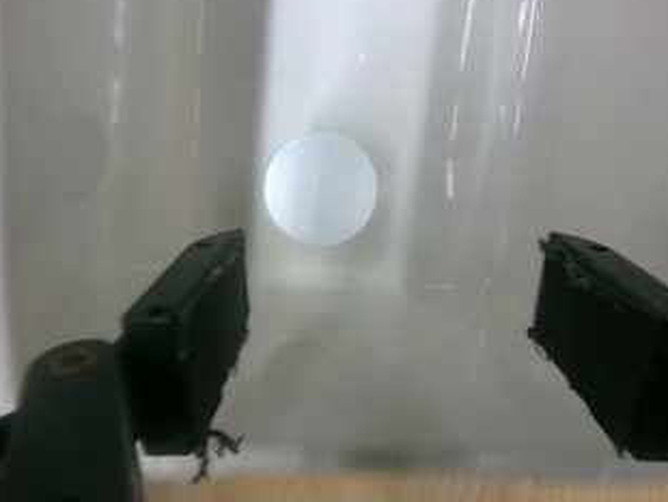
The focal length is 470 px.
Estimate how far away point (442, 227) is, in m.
0.23
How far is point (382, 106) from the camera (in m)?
0.22
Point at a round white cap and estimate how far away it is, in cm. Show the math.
Location: (319, 188)
Endpoints: (263, 188), (376, 188)
Apparent span = 376 - 263 = 113 px
Actual span ~ 4.0 cm
Distance = focal length * actual span / apparent span = 470 * 4.0 / 113 = 16.6 cm
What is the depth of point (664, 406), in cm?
7.3
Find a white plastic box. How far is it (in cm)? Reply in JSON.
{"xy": [589, 123], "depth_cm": 21.5}
